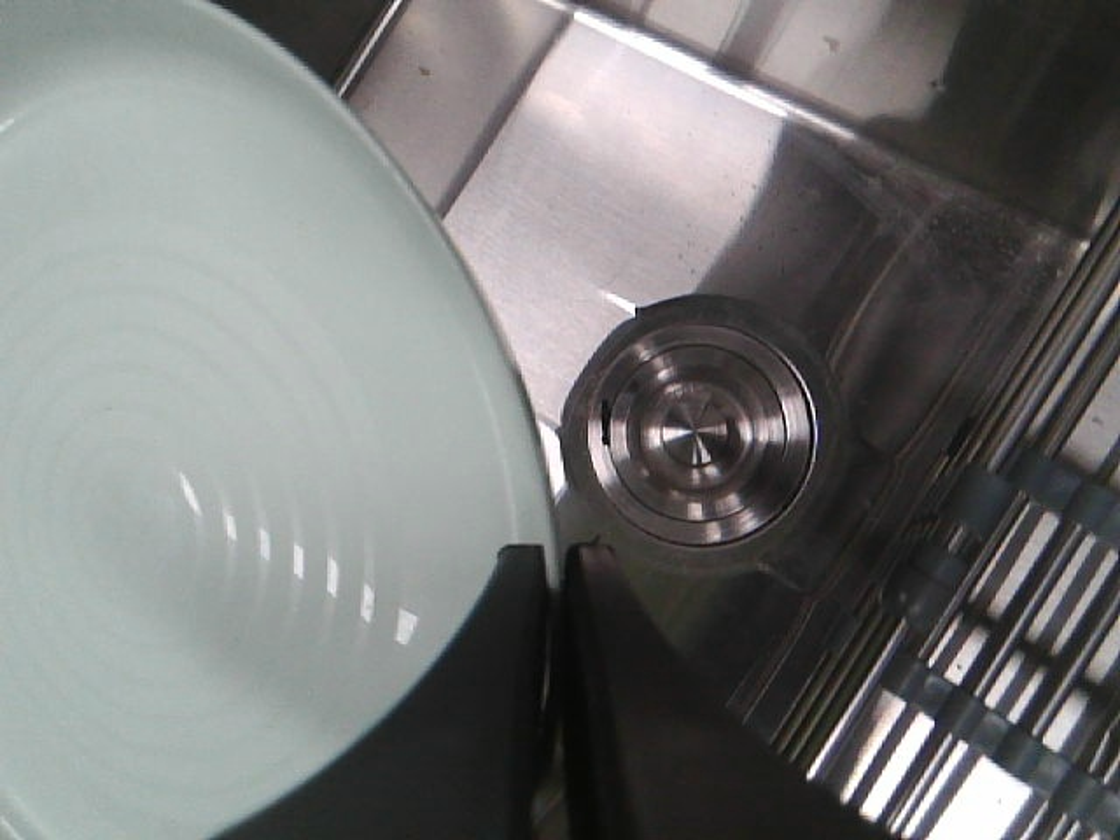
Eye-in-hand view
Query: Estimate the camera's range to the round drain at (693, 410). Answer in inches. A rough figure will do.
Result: About 17 inches from the camera.
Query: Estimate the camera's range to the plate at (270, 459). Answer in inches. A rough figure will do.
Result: About 6 inches from the camera.
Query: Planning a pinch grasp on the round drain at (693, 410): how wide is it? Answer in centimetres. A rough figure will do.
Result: 12 centimetres
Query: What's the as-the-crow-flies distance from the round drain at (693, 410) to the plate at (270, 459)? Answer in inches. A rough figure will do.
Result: Estimated: 12 inches.
